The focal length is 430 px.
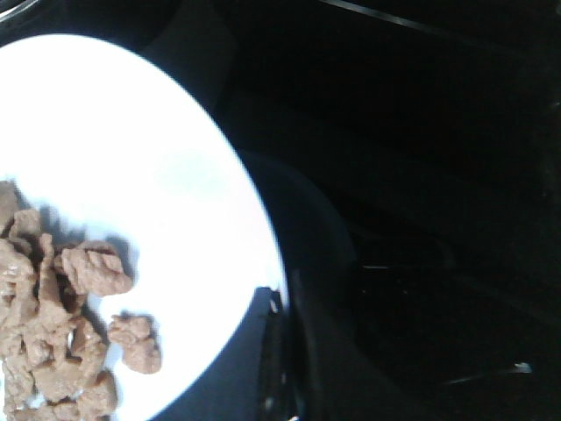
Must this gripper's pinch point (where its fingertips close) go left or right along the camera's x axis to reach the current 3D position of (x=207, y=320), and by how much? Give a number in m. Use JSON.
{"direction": "left", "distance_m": 0.023}

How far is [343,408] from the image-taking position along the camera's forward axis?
63 mm

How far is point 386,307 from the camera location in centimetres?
17.7

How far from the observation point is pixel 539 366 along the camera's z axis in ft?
0.52

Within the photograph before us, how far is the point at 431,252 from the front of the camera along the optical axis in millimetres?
175

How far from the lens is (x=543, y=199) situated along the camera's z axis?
0.546 feet

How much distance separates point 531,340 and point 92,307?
0.15m

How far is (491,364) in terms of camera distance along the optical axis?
0.16 metres

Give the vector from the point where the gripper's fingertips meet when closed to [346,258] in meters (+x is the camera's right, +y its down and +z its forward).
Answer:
(0.026, -0.008, 0.064)

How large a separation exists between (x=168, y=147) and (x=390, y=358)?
0.12 metres

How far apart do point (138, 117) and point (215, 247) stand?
0.04 m

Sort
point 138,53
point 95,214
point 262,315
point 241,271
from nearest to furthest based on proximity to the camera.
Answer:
point 262,315, point 241,271, point 95,214, point 138,53

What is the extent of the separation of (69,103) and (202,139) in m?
0.04

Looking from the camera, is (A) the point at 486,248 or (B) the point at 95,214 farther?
(A) the point at 486,248

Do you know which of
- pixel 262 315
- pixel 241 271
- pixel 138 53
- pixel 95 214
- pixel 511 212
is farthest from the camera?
pixel 138 53

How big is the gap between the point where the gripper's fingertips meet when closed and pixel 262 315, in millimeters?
24

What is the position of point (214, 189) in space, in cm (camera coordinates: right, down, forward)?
(-1.7, -0.3, 11.2)

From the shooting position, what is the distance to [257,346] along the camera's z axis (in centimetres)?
8.3

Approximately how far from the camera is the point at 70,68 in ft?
0.38

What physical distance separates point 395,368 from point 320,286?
0.145 feet

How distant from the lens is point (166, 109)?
10.9 centimetres

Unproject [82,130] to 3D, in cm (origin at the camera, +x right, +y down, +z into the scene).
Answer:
(-5.8, -2.1, 12.9)

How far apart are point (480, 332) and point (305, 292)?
97mm

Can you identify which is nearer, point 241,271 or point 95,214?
point 241,271

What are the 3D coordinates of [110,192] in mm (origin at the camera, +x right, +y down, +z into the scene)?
(-53, -2, 136)

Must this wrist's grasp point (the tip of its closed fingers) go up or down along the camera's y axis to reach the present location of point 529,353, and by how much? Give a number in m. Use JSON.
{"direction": "down", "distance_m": 0.024}

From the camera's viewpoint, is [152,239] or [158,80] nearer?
[158,80]
